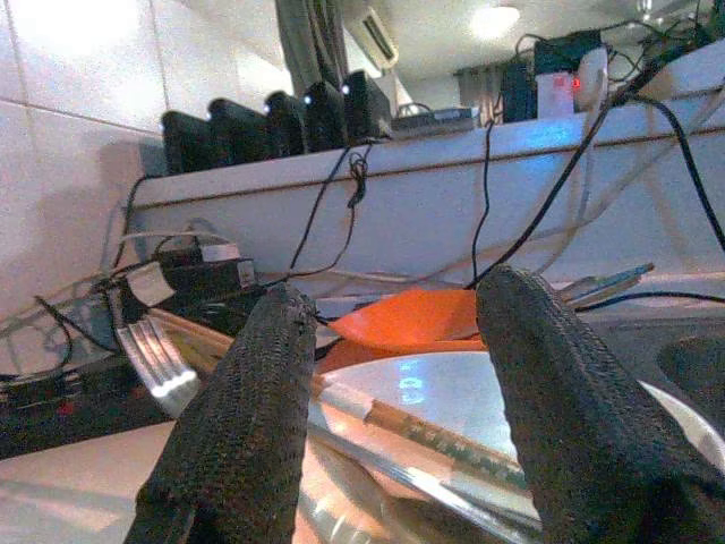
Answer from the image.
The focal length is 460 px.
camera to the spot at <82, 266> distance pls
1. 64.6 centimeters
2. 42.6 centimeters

1

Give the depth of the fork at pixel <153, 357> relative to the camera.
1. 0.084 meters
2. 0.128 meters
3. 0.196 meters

3

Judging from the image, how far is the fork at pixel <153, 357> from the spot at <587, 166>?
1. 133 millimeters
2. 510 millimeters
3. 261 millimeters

2

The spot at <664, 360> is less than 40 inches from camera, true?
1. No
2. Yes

2

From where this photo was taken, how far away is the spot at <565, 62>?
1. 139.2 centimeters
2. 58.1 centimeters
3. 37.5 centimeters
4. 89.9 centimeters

2

